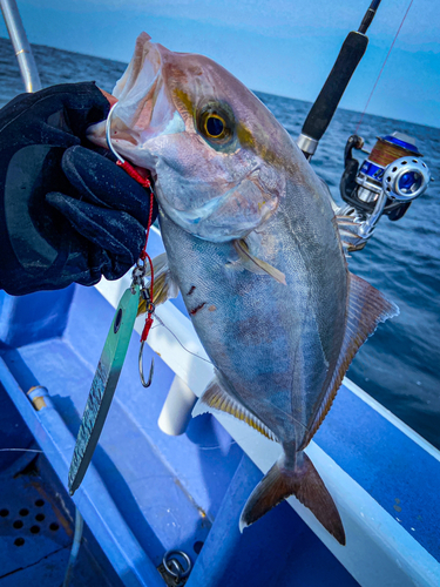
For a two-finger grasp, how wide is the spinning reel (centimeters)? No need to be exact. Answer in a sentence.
To fit around the spinning reel, the fingers should spread 12 centimetres.
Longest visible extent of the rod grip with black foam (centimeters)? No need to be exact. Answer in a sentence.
The longest visible dimension of the rod grip with black foam is 13 centimetres.
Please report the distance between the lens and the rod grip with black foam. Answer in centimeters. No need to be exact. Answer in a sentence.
The z-distance from the camera to the rod grip with black foam is 53 centimetres.
